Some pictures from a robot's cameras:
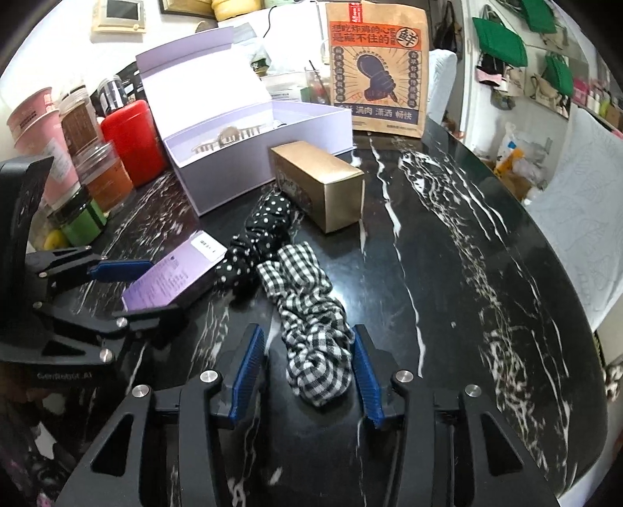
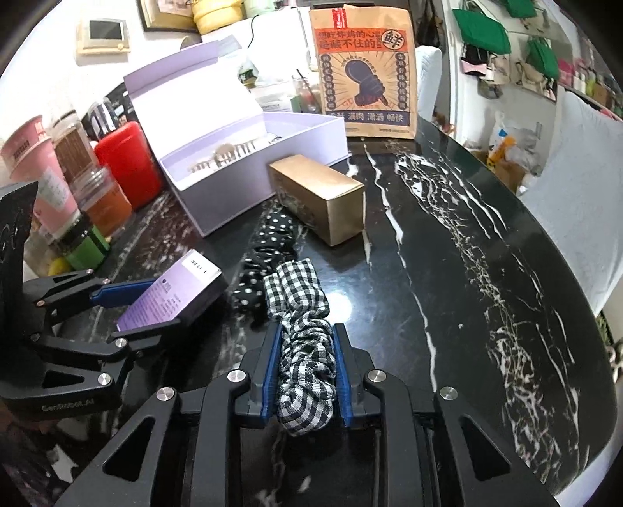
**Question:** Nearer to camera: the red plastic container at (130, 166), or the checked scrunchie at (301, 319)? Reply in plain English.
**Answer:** Of the red plastic container at (130, 166) and the checked scrunchie at (301, 319), the one in front from the camera's view is the checked scrunchie.

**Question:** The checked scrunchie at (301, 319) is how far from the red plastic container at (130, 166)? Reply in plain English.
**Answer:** A string stretched from the red plastic container at (130, 166) to the checked scrunchie at (301, 319) would measure 39.8 cm.

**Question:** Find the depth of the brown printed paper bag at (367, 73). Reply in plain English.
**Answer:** The distance from the camera to the brown printed paper bag at (367, 73) is 27.0 cm.

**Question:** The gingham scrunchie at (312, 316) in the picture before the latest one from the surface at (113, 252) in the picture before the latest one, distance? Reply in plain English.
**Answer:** Measured point to point, the gingham scrunchie at (312, 316) in the picture before the latest one and the surface at (113, 252) in the picture before the latest one are 26.5 cm apart.

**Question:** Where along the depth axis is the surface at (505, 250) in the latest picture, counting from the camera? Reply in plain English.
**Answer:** Along the camera's viewing axis, the surface at (505, 250) in the latest picture is 15.6 cm out.

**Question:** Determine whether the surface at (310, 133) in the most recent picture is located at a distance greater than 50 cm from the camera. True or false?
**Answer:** false

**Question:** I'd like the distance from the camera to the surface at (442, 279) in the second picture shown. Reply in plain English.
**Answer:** The surface at (442, 279) in the second picture shown sits 15.2 cm from the camera.

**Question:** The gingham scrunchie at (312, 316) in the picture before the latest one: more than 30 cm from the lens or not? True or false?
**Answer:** false

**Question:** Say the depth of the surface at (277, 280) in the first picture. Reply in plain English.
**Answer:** From the lens, the surface at (277, 280) in the first picture is about 13.8 cm away.

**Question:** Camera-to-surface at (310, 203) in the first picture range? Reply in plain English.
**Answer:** The distance between the lens and the surface at (310, 203) in the first picture is 18.5 cm.

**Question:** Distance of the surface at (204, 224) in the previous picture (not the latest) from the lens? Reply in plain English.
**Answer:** Looking through the camera, the surface at (204, 224) in the previous picture (not the latest) is about 22.3 cm away.

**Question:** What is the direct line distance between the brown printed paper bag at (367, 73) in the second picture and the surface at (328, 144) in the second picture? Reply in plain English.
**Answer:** The real-world distance between the brown printed paper bag at (367, 73) in the second picture and the surface at (328, 144) in the second picture is approximately 15.3 cm.

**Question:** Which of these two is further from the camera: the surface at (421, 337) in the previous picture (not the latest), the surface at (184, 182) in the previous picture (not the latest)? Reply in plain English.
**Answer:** Between the surface at (421, 337) in the previous picture (not the latest) and the surface at (184, 182) in the previous picture (not the latest), the more distant from the lens is the surface at (184, 182) in the previous picture (not the latest).

